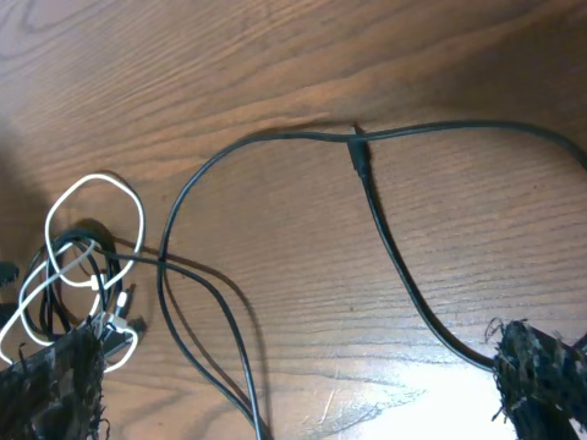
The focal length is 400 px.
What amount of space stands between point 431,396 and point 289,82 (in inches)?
8.78

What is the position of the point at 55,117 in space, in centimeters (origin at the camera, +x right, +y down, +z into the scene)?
(-25.9, -11.1, 42.6)

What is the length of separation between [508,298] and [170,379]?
0.867ft

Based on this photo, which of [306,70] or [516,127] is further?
[306,70]

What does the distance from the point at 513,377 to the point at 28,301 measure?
0.472m

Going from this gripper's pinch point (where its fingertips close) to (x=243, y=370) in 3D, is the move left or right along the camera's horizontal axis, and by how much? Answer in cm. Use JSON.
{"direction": "left", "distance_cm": 3.6}

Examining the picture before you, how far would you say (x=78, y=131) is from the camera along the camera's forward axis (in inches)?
15.95

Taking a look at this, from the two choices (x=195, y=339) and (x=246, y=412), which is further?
(x=195, y=339)

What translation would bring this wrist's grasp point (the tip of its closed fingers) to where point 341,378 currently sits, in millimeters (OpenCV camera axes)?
(32, 68, 161)

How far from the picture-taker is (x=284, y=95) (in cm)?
28.4

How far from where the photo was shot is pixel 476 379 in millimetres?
218

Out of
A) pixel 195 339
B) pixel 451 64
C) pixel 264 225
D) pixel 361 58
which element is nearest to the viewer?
pixel 451 64

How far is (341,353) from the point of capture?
25.7 centimetres

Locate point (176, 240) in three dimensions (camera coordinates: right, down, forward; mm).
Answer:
(-98, 17, 331)

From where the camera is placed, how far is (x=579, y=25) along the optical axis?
19.9 centimetres

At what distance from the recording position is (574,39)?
0.200m

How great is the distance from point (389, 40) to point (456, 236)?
0.419ft

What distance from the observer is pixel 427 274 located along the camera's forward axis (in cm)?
23.2

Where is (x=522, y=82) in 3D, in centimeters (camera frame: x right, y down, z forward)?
(12.3, -7.4, 21.1)

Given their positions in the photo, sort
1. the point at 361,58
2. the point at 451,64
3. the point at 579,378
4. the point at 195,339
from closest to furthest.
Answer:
1. the point at 579,378
2. the point at 451,64
3. the point at 361,58
4. the point at 195,339

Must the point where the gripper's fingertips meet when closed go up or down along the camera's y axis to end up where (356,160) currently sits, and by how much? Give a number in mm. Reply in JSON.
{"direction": "up", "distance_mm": 72}

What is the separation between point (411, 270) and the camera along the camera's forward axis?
9.32 inches

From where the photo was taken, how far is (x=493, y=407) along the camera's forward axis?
0.699ft

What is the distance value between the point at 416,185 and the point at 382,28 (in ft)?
0.337

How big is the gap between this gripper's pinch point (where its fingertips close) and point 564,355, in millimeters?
57

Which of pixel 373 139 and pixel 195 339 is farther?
pixel 195 339

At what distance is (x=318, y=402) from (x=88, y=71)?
38.0 cm
